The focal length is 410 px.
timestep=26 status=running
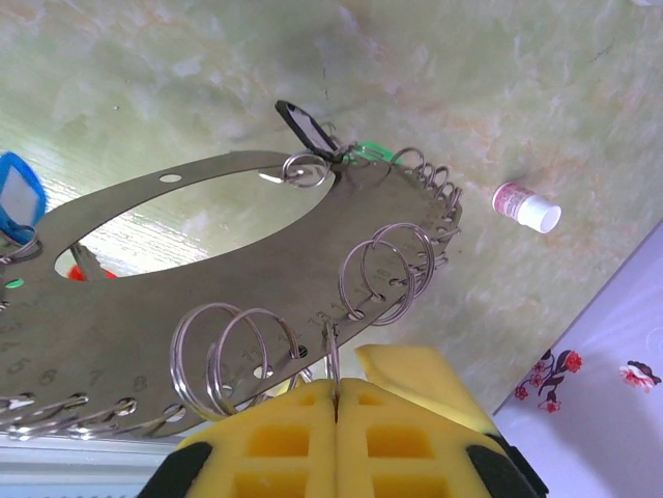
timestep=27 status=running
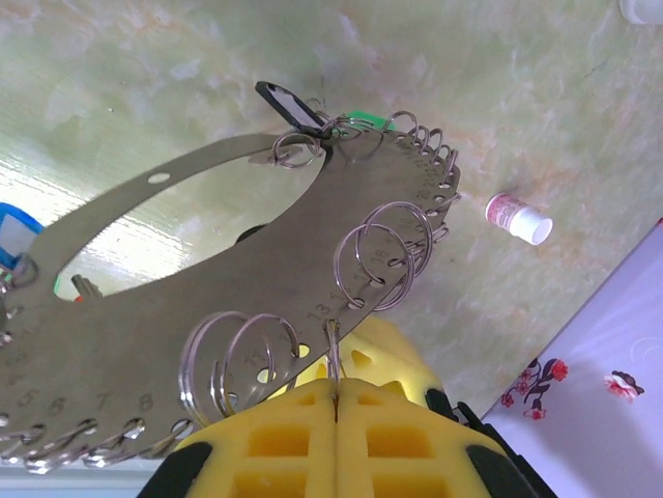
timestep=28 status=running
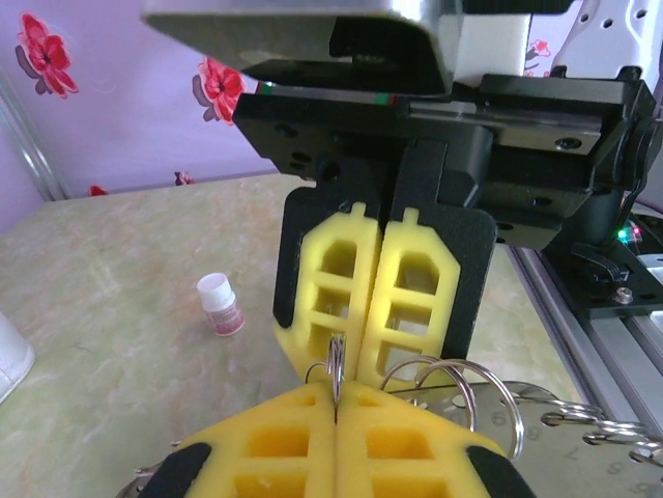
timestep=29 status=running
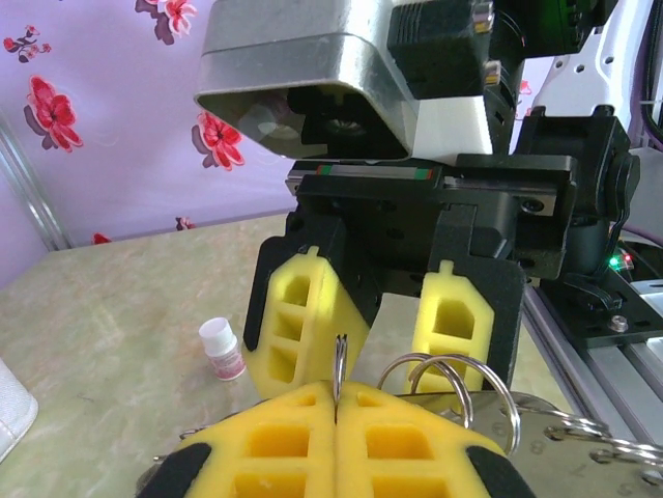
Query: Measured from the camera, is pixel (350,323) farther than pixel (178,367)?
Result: no
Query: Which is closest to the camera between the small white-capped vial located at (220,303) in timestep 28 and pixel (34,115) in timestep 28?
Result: the small white-capped vial located at (220,303) in timestep 28
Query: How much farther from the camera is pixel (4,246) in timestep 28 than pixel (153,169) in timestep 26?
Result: 37.1cm
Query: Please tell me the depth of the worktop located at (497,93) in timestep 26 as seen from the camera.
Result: approx. 30.8cm
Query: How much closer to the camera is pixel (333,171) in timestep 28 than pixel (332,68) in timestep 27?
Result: 11.8cm
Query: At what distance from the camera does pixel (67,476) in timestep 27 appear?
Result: approx. 28.7cm
